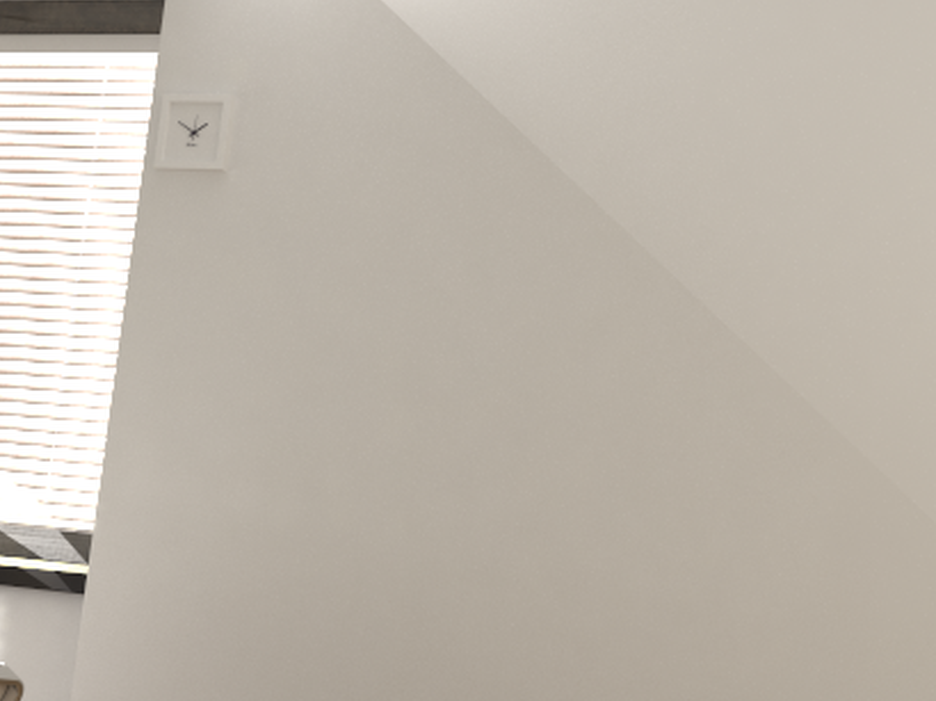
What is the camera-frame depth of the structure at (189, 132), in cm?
473.7
